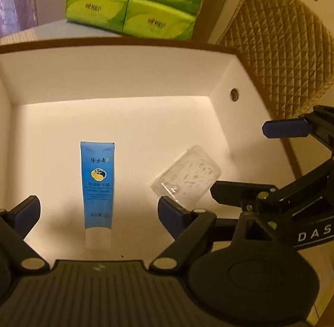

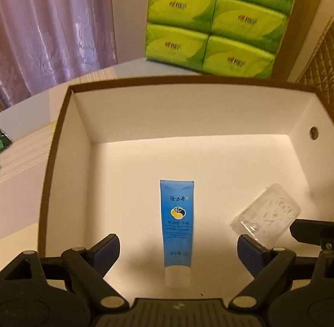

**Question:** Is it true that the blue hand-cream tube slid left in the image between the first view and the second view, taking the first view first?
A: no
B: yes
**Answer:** A

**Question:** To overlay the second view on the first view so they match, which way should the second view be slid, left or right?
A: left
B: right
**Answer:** A

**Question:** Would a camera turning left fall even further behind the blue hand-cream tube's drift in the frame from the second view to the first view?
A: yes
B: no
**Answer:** B

